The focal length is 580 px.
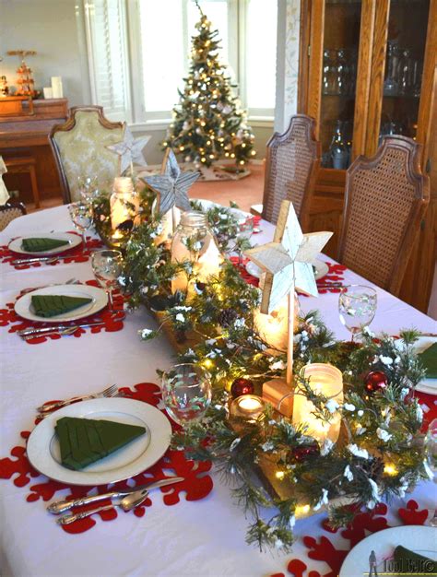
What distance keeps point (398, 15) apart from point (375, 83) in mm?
323

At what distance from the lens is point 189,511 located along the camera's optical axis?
0.90m

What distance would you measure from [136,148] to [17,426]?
150 cm

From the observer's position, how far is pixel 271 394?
41.1 inches

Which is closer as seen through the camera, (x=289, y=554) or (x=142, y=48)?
(x=289, y=554)

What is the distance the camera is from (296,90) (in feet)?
11.3

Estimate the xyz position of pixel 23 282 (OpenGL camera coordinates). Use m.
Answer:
(-0.61, 0.02, -1.82)

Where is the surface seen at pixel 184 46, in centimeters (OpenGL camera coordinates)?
(-41, 292, -705)

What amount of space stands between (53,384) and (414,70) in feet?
7.88

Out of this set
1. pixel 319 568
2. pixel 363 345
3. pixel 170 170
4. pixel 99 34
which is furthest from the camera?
pixel 99 34

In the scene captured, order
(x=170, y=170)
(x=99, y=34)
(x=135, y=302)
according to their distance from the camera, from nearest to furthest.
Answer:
(x=135, y=302), (x=170, y=170), (x=99, y=34)

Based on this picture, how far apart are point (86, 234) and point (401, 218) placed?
1.19 metres

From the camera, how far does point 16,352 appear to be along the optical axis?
4.54 ft

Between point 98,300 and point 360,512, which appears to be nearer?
point 360,512

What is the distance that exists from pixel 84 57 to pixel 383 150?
16.3 ft

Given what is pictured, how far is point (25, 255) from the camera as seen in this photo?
2.05m

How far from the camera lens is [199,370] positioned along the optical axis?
1.02 metres

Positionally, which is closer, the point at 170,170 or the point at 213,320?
the point at 213,320

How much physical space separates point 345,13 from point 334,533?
9.38 feet

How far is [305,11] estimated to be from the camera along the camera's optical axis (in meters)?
3.15

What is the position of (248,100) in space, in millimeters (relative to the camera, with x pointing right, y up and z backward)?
(384, 2418, -7484)

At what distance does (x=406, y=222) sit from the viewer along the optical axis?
184 cm

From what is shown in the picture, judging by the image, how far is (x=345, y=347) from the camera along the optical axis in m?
1.17
